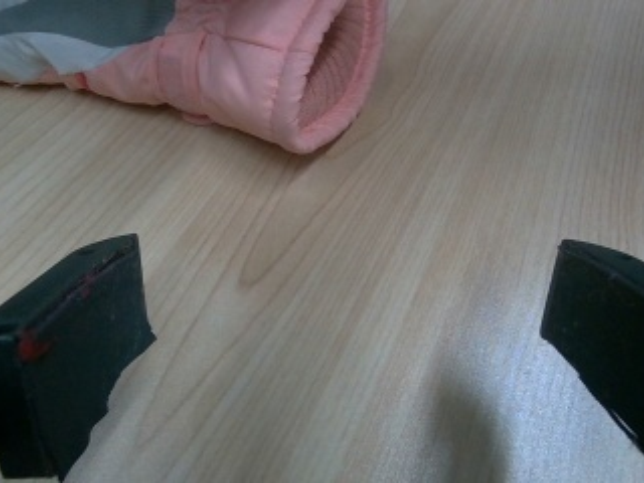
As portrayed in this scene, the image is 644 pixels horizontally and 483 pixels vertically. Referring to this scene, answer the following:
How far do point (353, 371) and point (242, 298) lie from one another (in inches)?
1.51

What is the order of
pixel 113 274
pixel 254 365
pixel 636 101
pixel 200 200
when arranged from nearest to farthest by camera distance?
pixel 113 274
pixel 254 365
pixel 200 200
pixel 636 101

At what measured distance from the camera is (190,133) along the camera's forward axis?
16.9 centimetres

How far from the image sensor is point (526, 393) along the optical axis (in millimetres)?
114

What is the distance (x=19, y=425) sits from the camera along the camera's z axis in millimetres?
60

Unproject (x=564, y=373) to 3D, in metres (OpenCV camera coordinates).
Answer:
(0.064, 0.035, 0.117)

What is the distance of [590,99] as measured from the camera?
0.588ft

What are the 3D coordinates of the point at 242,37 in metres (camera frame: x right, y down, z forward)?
(-0.025, -0.064, 0.135)

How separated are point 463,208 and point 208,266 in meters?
0.086

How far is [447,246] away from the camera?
0.458ft

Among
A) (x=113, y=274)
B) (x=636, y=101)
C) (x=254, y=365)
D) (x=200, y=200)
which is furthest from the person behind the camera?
(x=636, y=101)

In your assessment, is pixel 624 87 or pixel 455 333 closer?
pixel 455 333

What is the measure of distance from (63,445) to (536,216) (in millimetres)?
142

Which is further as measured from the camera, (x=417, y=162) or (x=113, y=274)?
(x=417, y=162)

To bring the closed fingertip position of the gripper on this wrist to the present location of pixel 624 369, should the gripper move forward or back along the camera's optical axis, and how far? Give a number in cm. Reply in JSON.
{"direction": "back", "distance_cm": 4.1}

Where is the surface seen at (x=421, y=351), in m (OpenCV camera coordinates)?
(0.027, 0.030, 0.120)

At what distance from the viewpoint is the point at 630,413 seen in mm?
72

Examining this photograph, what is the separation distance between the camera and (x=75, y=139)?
0.168 metres

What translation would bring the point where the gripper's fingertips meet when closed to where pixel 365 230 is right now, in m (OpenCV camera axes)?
(0.009, -0.011, 0.029)

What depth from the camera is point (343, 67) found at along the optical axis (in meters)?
0.163

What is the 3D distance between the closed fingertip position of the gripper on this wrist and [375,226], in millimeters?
35

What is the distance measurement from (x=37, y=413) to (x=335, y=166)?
121 mm

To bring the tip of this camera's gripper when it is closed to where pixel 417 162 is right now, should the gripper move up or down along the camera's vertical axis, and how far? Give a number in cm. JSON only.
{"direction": "up", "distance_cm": 3.6}

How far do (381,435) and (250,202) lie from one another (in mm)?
84

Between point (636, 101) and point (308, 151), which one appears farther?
point (636, 101)

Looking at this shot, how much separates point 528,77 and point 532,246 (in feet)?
0.292

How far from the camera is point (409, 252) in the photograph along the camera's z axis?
13.8 cm
